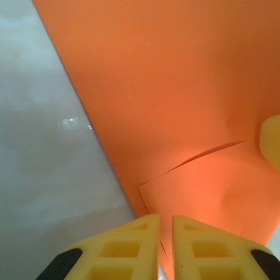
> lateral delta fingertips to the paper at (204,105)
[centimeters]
1.8 centimeters right.
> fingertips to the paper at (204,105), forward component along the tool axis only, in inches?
1.5 inches.
